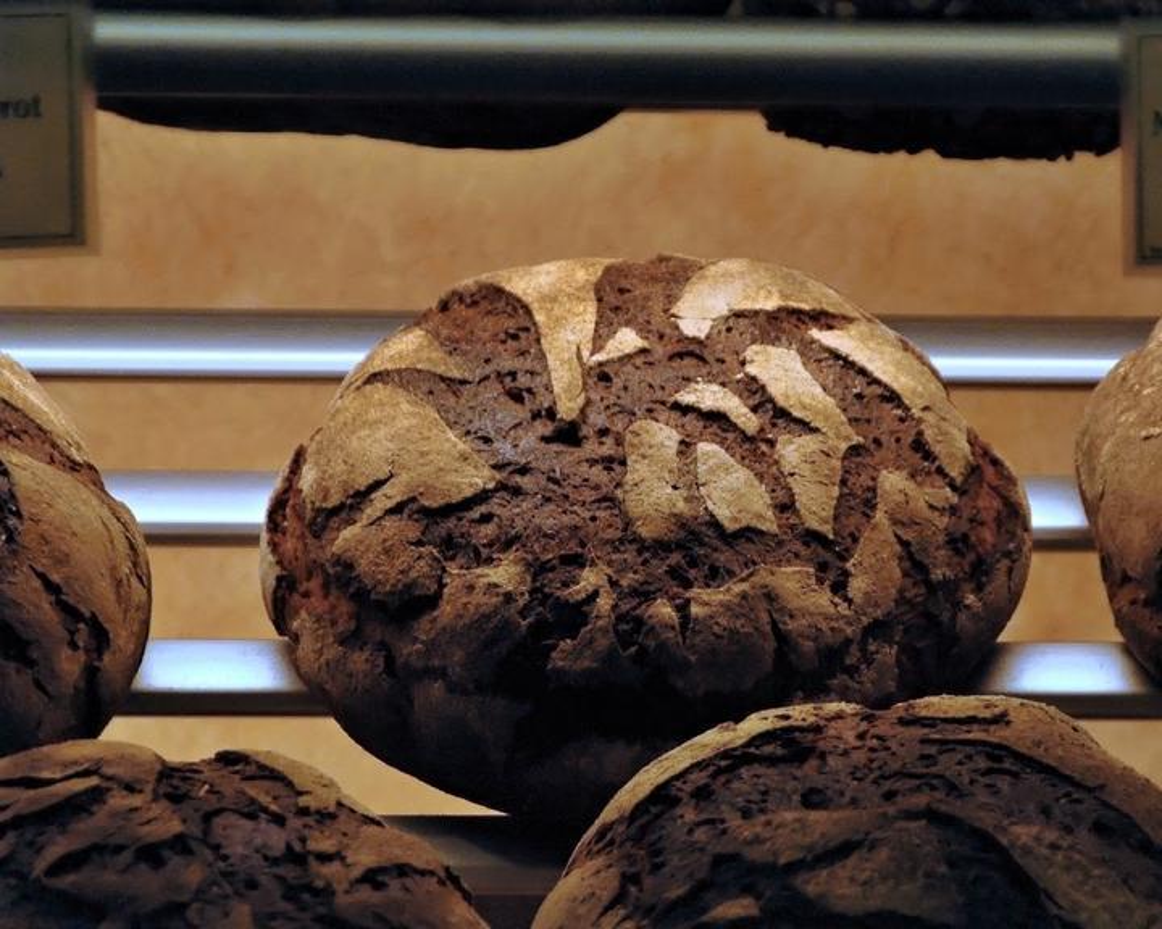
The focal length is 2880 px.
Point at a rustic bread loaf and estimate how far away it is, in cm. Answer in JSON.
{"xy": [631, 523], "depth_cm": 104.6}
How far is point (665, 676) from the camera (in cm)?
103.5
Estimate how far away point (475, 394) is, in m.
1.102
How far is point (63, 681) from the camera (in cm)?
101.8
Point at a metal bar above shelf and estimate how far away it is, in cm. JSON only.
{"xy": [612, 60], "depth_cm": 95.3}
